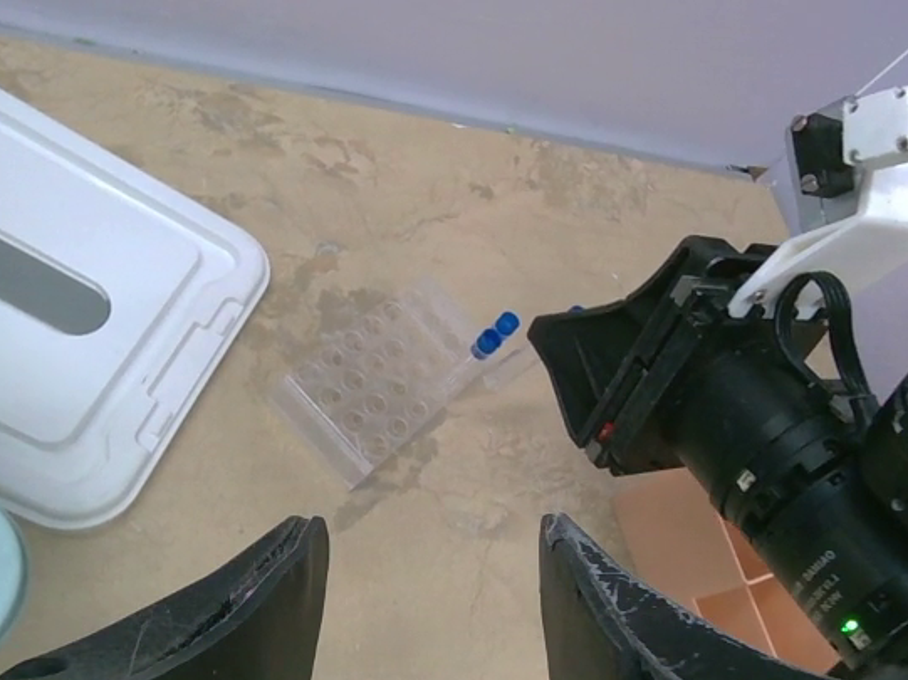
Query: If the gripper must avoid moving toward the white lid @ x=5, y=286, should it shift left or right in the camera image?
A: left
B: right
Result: B
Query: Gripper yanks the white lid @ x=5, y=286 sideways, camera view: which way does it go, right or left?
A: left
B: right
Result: B
